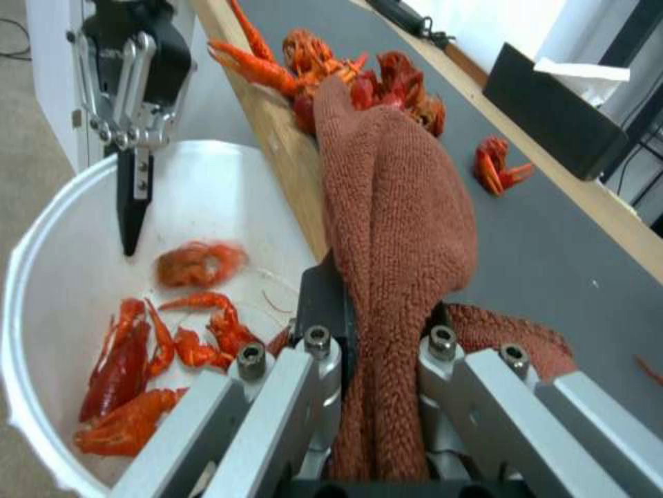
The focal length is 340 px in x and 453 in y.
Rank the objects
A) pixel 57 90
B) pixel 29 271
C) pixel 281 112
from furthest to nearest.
pixel 57 90 → pixel 281 112 → pixel 29 271

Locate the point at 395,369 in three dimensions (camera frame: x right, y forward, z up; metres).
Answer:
(0.017, 0.091, -0.024)

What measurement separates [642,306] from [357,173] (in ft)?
1.17

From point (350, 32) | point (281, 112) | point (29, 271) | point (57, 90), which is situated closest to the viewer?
point (29, 271)

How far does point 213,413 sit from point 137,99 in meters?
0.20

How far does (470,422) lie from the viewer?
75 millimetres

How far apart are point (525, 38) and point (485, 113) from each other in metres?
0.25

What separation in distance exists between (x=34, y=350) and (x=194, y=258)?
13.2 cm

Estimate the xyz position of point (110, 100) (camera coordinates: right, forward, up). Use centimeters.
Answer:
(-14.5, 21.8, 7.3)

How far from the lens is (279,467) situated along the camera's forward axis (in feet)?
0.21

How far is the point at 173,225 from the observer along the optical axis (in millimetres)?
288

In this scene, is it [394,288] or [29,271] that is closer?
[394,288]

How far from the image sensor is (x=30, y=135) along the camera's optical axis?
1145mm

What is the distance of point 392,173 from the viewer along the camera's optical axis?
0.12m

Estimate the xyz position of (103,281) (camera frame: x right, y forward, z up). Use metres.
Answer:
(-0.163, 0.238, -0.017)

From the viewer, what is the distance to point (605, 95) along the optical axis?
57.0 centimetres

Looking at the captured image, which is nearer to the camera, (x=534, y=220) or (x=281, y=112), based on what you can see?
(x=281, y=112)

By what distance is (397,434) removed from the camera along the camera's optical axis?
0.09 meters

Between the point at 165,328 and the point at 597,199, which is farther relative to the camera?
the point at 597,199

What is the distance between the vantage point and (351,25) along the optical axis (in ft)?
1.74

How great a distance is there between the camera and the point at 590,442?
0.06 meters

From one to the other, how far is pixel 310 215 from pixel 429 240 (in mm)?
105

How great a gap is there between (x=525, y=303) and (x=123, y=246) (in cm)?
29.1
